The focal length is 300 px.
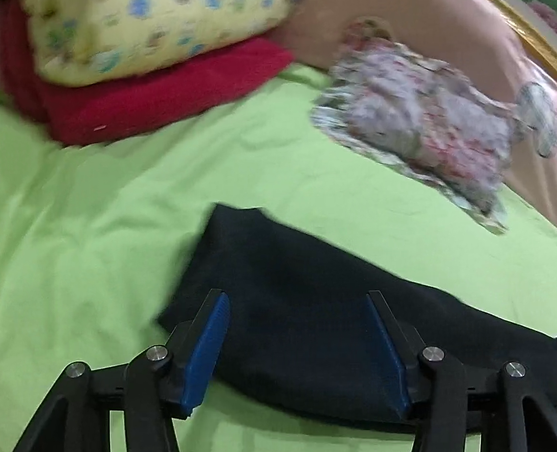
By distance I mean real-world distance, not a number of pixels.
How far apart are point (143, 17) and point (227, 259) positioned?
0.238 m

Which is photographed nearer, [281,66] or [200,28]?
[200,28]

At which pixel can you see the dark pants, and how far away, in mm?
[325, 318], 199 mm

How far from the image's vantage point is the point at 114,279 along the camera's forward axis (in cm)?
18.3

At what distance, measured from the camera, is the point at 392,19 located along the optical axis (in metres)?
0.448

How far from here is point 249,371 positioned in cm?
15.0

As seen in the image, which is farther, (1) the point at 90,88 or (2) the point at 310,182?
(2) the point at 310,182

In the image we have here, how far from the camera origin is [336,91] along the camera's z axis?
52.1 centimetres

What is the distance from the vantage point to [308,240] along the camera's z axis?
0.736ft

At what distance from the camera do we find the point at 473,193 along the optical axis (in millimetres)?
490

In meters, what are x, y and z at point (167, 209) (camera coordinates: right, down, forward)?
(-0.095, -0.014, 0.240)

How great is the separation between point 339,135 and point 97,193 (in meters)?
0.385

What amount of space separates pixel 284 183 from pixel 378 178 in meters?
0.174

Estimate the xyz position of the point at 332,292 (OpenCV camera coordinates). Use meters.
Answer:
(0.040, 0.049, 0.214)

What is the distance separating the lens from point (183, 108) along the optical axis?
0.327 metres

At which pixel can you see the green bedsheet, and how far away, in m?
(62,209), 0.196 m

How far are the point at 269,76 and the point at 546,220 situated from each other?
0.822 m

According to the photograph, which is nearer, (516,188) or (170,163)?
(170,163)

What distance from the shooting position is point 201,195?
0.269 m
